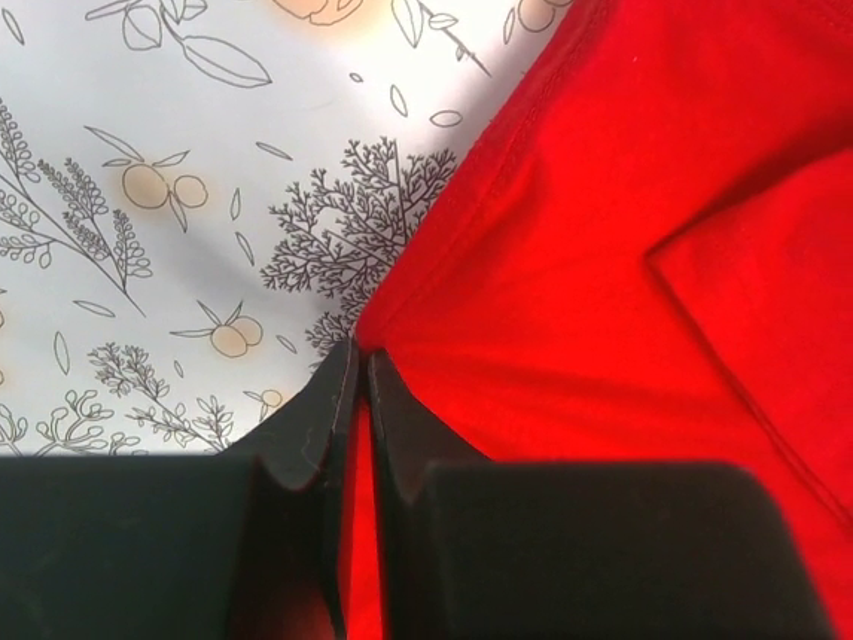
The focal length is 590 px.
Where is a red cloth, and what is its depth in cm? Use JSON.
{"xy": [692, 81], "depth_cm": 13.4}
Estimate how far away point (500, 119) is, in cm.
13.6
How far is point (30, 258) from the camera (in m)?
0.149
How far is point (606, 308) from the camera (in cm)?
15.7
